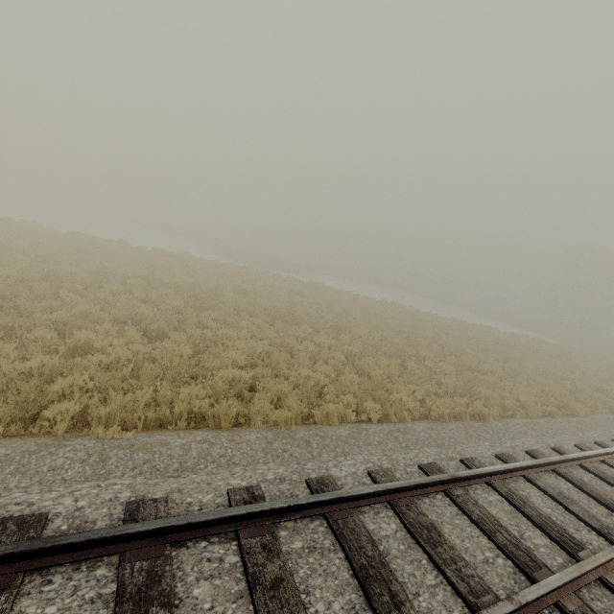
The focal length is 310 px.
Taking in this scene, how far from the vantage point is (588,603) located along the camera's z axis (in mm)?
3531

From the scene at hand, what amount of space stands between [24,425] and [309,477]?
15.0ft

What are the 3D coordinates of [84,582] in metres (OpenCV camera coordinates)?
(-1.85, 2.29, 2.55)

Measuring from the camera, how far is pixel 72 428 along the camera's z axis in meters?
5.02

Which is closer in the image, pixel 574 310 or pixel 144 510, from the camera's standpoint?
pixel 144 510

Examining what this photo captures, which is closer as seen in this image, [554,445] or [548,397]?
[554,445]

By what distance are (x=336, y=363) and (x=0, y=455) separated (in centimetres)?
770

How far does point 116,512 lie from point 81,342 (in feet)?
17.4

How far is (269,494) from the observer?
3.90 meters

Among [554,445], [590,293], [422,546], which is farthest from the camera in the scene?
[590,293]

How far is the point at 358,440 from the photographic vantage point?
5793 millimetres

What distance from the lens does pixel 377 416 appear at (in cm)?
704

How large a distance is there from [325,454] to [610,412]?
15.3m

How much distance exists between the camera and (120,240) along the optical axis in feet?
80.2

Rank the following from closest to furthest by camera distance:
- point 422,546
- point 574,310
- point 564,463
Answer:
point 422,546 < point 564,463 < point 574,310

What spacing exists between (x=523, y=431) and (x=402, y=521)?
20.1 ft

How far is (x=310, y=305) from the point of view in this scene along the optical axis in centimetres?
1858

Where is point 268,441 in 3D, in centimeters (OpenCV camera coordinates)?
(-65, 225, 511)

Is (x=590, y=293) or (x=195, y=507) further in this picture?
(x=590, y=293)
